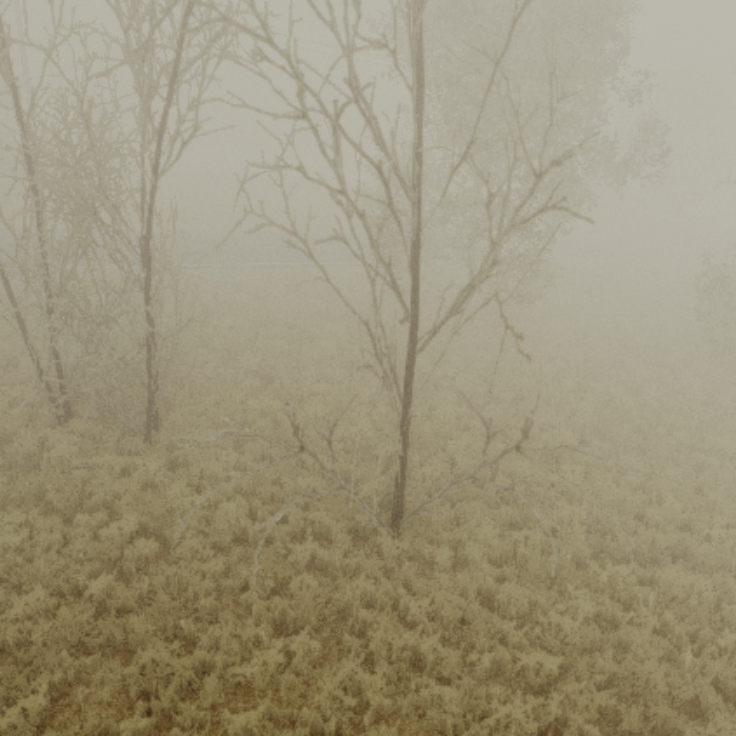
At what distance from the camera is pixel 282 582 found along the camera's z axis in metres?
8.83

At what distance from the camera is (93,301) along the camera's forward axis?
19.2 m

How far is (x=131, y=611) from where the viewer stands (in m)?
8.50

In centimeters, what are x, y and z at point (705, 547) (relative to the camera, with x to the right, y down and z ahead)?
(637, 337, 997)

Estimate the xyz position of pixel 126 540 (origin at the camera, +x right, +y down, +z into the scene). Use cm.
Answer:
(-395, 284, 960)

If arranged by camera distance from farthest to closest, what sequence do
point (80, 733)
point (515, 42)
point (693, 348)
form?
point (693, 348), point (515, 42), point (80, 733)

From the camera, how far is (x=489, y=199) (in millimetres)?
7702

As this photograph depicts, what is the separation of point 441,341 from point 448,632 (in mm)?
12681

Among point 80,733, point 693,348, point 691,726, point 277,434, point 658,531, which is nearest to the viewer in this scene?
point 80,733

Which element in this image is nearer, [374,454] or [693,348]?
[374,454]

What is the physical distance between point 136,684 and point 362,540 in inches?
163

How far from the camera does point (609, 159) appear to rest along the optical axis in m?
19.9

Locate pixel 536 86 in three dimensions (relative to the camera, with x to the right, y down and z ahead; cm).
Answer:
(541, -896, 1724)

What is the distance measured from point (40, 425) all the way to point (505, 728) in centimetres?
1080

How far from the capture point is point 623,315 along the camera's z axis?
2393 centimetres

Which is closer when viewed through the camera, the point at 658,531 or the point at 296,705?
the point at 296,705

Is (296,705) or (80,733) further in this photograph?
(296,705)

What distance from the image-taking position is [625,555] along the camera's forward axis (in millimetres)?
10134

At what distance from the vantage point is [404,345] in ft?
59.9

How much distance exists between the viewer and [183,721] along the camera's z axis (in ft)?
22.8

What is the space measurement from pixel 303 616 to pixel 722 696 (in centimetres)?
619
